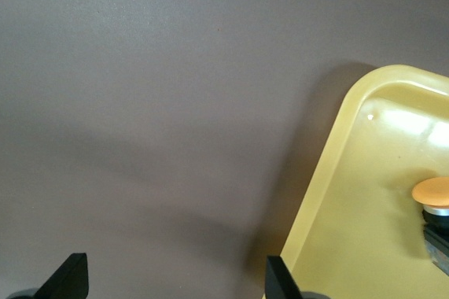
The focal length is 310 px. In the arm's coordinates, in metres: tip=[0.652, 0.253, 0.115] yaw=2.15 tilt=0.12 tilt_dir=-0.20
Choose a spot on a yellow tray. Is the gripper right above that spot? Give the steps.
Yellow tray: pixel (353, 249)
Going straight down, the gripper lands at: (197, 190)
Gap right in the image ≈ 0.143 m
Gap up in the image ≈ -0.053 m
Image right, in the arm's axes = (cos(yaw), sin(yaw)) = (cos(2.15), sin(2.15)) = (-0.547, 0.837)
Image up, in the arm's axes = (-sin(yaw), cos(yaw)) = (-0.837, -0.547)
Move = gap right × image right + gap up × image up = 0.143 × (-0.547, 0.837) + (-0.053) × (-0.837, -0.547) = (-0.034, 0.149) m
New position = tip + move = (0.652, 0.253) + (-0.034, 0.149) = (0.618, 0.402) m
Length of the move = √((-0.034)² + 0.149²) = 0.153 m
Lined up (within 0.02 m)? 0.153 ≥ 0.02, so no
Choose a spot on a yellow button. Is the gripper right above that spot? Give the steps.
Yellow button: pixel (430, 191)
Going straight down, the gripper lands at: (197, 190)
Gap right in the image ≈ 0.189 m
Gap up in the image ≈ 0.010 m
Image right, in the arm's axes = (cos(yaw), sin(yaw)) = (cos(2.15), sin(2.15)) = (-0.547, 0.837)
Image up, in the arm's axes = (-sin(yaw), cos(yaw)) = (-0.837, -0.547)
Move = gap right × image right + gap up × image up = 0.189 × (-0.547, 0.837) + 0.010 × (-0.837, -0.547) = (-0.112, 0.153) m
New position = tip + move = (0.652, 0.253) + (-0.112, 0.153) = (0.540, 0.406) m
Length of the move = √((-0.112)² + 0.153²) = 0.190 m
Lined up (within 0.02 m)? 0.190 ≥ 0.02, so no
